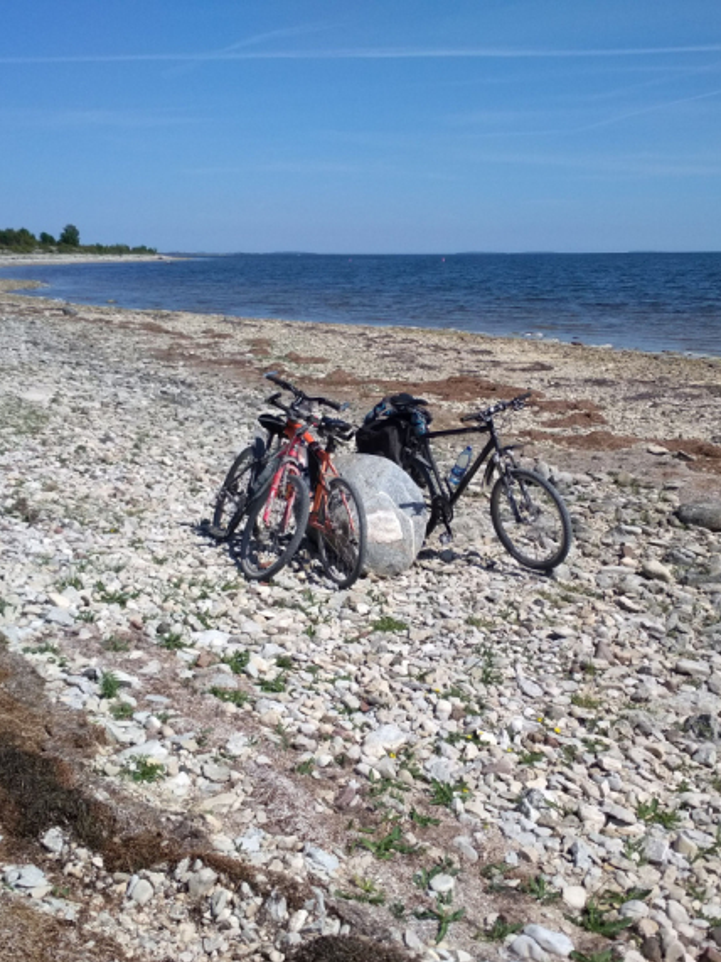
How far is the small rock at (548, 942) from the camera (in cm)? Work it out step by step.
Opposite edges: (523, 931), (574, 949)
Physical size ≈ 25.9 cm
Size in pixels = sqrt((574 - 523)^2 + (949 - 931)^2) = 54 px
Focal length ≈ 880 px
Depth = focal length * physical size / size in pixels = 880 * 25.9 / 54 = 422.1 cm
